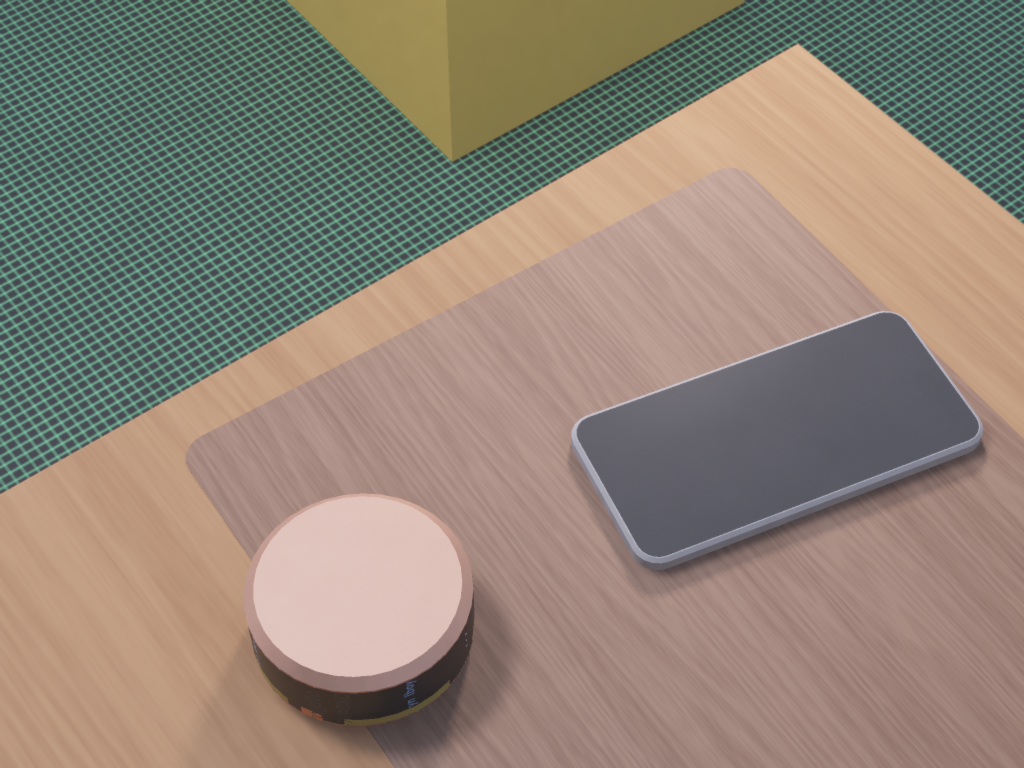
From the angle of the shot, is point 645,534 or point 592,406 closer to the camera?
point 645,534

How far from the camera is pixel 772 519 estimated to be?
2.382 feet

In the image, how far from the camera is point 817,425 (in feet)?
2.47

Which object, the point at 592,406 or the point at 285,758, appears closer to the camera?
the point at 285,758

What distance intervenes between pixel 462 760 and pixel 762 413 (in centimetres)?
19.4

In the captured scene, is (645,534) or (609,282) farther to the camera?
(609,282)

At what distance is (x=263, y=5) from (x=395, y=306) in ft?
4.94

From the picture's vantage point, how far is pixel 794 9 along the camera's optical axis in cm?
221.8

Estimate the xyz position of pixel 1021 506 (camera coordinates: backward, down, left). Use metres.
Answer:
(-0.738, 0.049, -0.205)

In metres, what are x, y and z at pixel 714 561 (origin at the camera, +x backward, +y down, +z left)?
(-0.723, 0.070, -0.080)

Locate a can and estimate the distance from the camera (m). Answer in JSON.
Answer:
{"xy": [360, 609], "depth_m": 0.670}

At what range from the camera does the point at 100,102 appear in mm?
2124

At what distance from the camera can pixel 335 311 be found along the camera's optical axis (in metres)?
0.80

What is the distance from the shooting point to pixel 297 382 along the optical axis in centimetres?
77.7

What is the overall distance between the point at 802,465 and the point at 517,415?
0.392 feet

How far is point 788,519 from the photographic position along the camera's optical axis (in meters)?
0.73

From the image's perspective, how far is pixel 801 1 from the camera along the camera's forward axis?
2227 mm

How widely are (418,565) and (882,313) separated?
0.24 meters
